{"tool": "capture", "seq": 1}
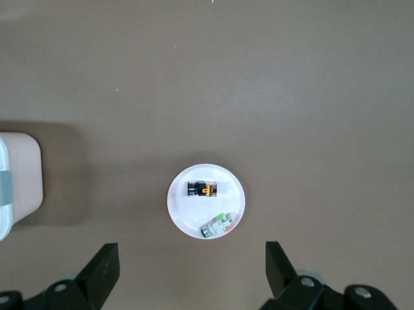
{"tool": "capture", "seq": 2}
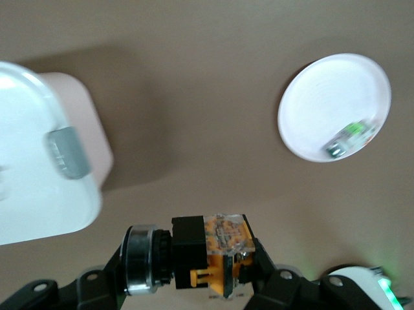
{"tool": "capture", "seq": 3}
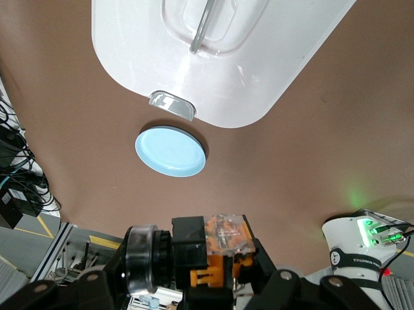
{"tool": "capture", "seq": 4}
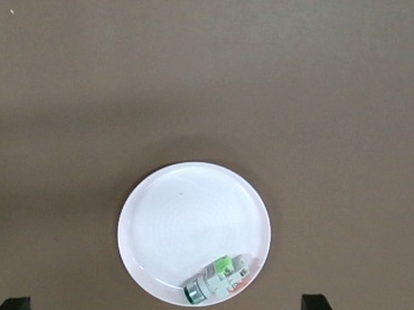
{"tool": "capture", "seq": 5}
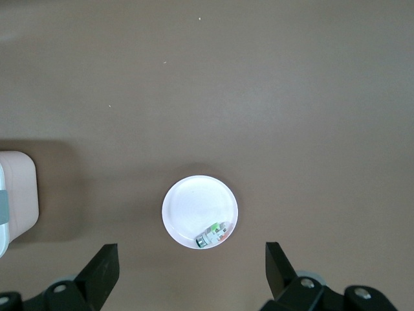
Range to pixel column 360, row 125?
23.7 inches

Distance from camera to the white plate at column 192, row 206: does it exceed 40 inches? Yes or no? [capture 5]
No

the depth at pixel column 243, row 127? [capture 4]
21.5 inches

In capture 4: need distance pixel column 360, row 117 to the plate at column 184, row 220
9.7 inches

